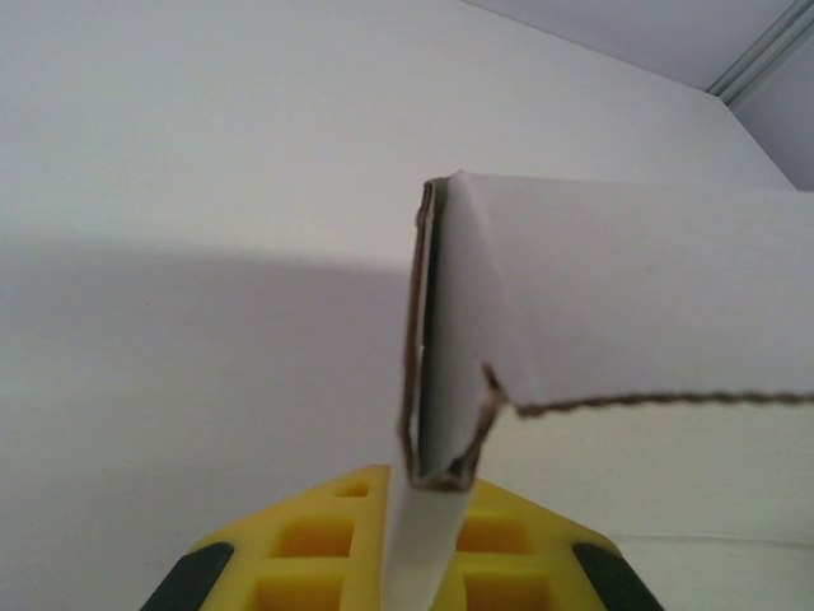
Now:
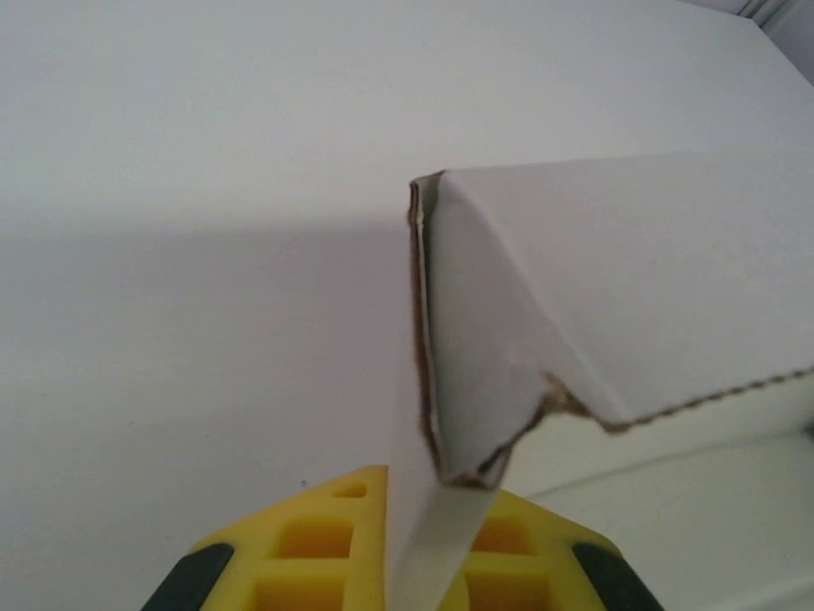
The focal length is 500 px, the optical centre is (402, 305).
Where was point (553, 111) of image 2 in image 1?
[548, 158]
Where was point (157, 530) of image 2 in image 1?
[164, 524]
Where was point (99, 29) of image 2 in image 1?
[131, 41]
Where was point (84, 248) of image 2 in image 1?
[105, 242]
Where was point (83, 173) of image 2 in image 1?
[108, 171]
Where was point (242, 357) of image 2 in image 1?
[255, 359]
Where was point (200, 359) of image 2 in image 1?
[214, 358]
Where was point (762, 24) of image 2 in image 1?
[728, 102]
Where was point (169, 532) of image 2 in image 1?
[177, 527]
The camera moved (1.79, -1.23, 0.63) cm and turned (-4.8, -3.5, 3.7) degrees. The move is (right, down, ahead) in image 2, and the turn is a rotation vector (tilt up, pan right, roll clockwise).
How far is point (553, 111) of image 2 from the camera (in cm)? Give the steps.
In image 1: (548, 158)
Lens distortion: small
With the camera's turn undone = (548, 158) rotated by (4.8, 3.5, -3.7) degrees = (575, 97)
Disparity in x = 575 - 553 = 22 px
Pixels from centre = 575 - 402 = 173 px
Depth = (focal length × move right - pixels from centre × move ahead) / disparity = (500 × 1.79 - 173 × 0.63) / 22 = (895 - 108.99) / 22 = 786.01 / 22 = 35.7 cm
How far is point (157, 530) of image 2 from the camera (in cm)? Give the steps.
In image 1: (164, 524)
Lens distortion: small
With the camera's turn undone = (164, 524) rotated by (4.8, 3.5, -3.7) degrees = (220, 484)
Disparity in x = 220 - 157 = 63 px
Pixels from centre = 220 - 402 = -182 px
Depth = (focal length × move right - pixels from centre × move ahead) / disparity = (500 × 1.79 - (-182) × 0.63) / 63 = (895 - (-114.66)) / 63 = 1009.66 / 63 = 16.0 cm
